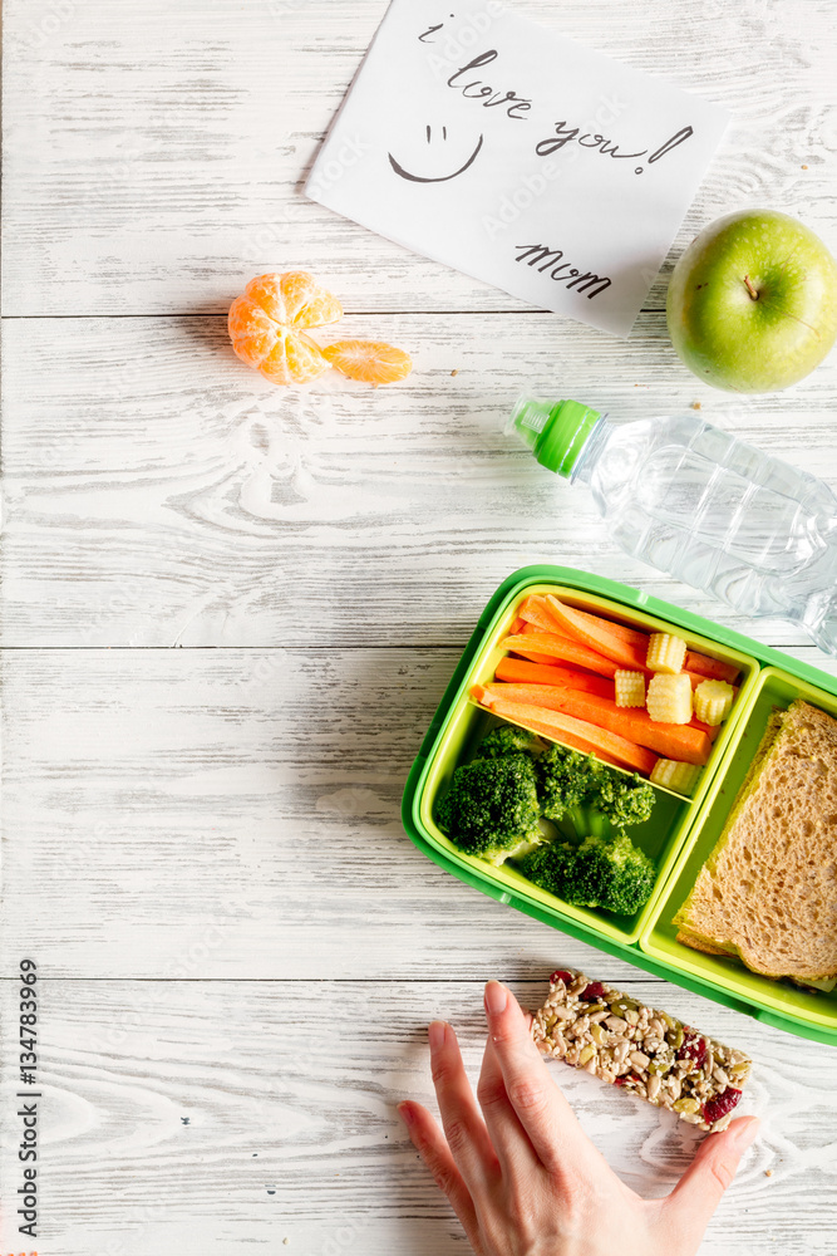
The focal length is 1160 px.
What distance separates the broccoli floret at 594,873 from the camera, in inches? about 19.0in
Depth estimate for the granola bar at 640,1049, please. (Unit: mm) about 531mm
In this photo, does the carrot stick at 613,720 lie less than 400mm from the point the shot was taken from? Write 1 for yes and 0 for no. 0
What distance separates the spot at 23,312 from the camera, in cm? about 54.9cm
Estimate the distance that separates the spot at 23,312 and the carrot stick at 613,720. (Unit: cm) about 33.3cm
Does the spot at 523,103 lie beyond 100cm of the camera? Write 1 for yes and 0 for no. 0
